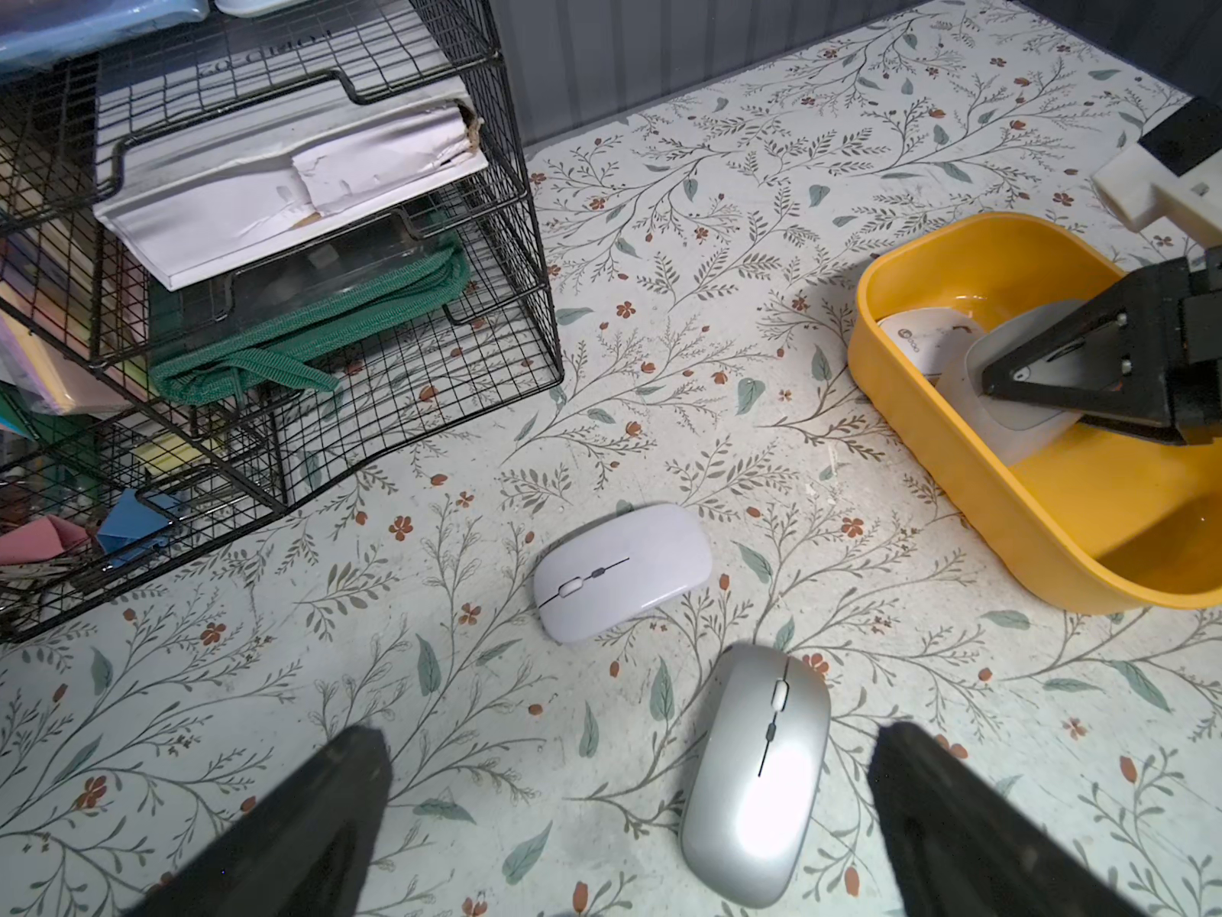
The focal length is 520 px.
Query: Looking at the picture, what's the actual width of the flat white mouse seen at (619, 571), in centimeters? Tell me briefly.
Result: 5.8 cm wide.
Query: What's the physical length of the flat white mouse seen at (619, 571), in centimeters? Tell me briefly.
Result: Roughly 11.1 cm.
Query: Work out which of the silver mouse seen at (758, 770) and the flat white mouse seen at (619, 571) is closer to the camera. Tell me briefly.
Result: The silver mouse, I think.
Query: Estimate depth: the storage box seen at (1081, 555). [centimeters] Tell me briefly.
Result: It's roughly 24.7 cm from the lens.
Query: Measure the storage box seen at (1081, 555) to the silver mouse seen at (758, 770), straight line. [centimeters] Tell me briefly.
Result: 18.4 cm
